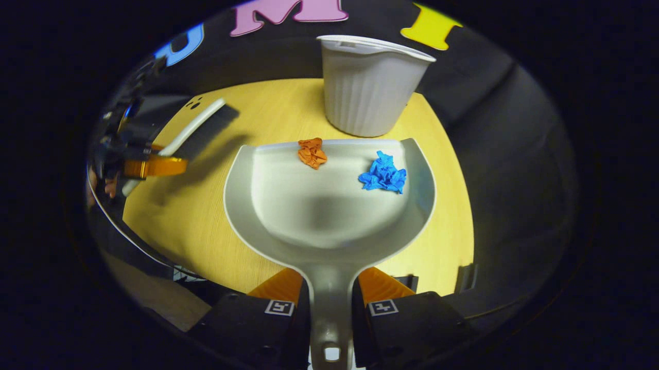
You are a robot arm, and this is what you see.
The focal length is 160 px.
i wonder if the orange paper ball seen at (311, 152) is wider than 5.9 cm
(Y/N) N.
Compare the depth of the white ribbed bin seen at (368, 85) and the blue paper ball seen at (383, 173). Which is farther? The white ribbed bin lies farther out.
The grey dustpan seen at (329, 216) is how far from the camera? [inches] Roughly 6.5 in.
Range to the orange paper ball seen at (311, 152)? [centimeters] The orange paper ball seen at (311, 152) sits about 18.0 cm away.
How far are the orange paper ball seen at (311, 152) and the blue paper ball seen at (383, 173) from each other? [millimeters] It comes to 84 mm.
